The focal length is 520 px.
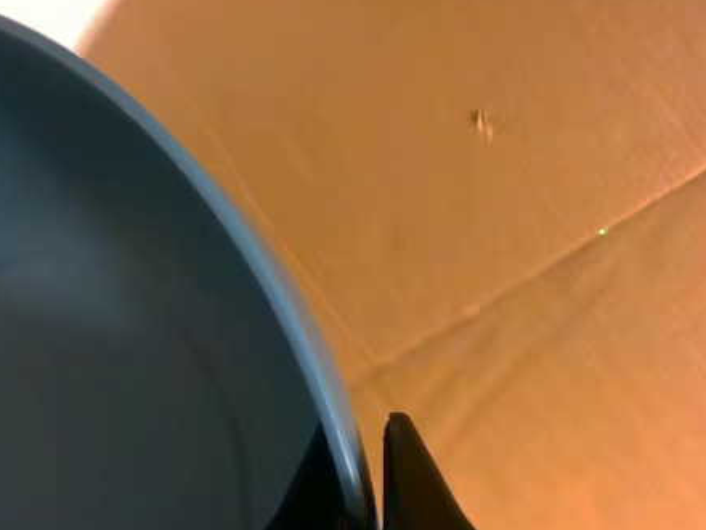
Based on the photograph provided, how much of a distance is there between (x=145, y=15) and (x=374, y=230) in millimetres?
281

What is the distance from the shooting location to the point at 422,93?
1.238 feet

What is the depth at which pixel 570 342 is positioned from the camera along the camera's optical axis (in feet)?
1.248

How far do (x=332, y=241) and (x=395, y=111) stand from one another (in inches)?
4.69

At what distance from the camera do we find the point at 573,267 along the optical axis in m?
0.364

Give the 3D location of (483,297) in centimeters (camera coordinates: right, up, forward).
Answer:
(10.2, -2.5, 39.9)

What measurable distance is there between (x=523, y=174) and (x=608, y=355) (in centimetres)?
14.6

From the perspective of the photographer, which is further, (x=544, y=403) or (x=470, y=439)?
(x=470, y=439)

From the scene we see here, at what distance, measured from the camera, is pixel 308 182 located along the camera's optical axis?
43.7cm

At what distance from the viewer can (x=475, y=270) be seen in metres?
0.396

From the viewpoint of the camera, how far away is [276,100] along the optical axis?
0.430 m

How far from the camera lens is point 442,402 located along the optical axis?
1.445 feet

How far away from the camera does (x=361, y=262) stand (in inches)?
17.17

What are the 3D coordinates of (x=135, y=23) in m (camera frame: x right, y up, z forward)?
(-0.194, 0.216, 0.470)

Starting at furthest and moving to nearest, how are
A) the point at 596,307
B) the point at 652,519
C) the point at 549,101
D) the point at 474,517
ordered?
the point at 474,517 → the point at 652,519 → the point at 596,307 → the point at 549,101

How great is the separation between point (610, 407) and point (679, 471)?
68mm

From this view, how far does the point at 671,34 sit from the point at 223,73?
1.092 ft

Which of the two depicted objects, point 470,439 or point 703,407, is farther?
point 470,439

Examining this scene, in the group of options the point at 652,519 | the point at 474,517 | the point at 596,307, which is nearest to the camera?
the point at 596,307

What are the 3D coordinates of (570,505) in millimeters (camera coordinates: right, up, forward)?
(179, -197, 418)

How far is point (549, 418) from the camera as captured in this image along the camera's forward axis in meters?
0.404

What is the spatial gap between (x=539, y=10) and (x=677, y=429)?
1.011ft

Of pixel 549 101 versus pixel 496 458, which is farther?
pixel 496 458
